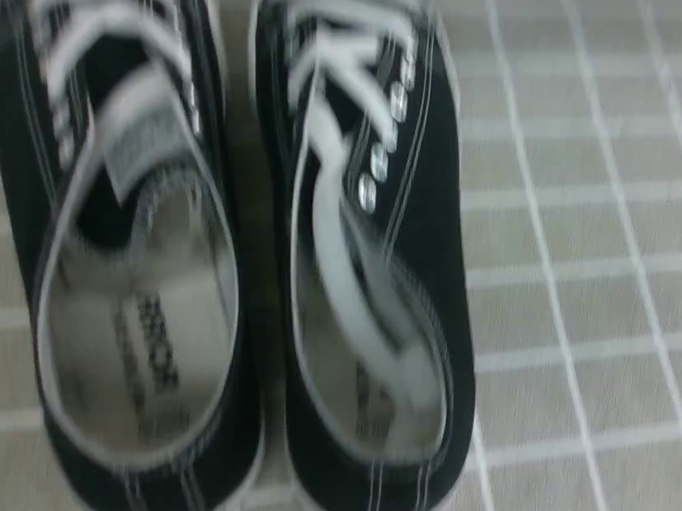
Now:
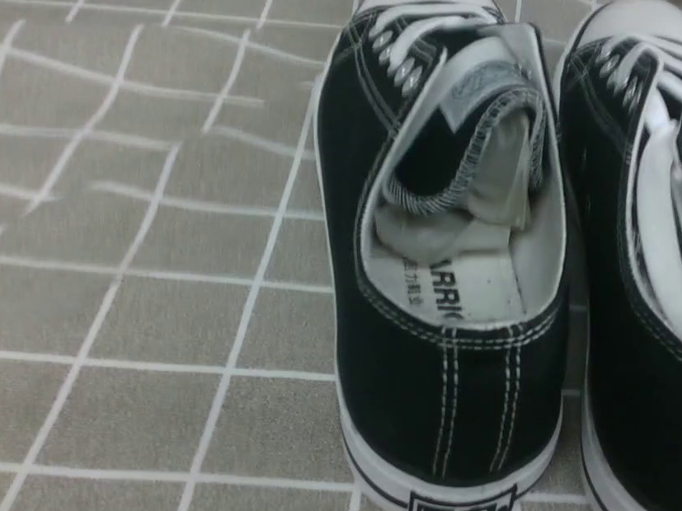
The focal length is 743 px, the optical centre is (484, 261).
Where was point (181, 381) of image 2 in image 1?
out of view
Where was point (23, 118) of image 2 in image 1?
out of view
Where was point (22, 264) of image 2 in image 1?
out of view
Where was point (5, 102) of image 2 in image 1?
out of view
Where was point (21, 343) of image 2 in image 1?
out of view
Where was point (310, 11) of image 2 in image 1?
out of view
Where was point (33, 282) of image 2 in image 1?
out of view
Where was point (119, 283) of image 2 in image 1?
out of view
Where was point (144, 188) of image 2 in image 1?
out of view
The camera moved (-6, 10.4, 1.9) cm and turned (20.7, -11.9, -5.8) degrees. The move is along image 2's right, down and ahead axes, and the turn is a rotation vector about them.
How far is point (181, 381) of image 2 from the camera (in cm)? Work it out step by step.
Same point in image 1: out of view, so can't triangulate
Depth: about 24.5 cm
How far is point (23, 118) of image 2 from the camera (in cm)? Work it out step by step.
Same point in image 1: out of view, so can't triangulate
Depth: about 33.1 cm
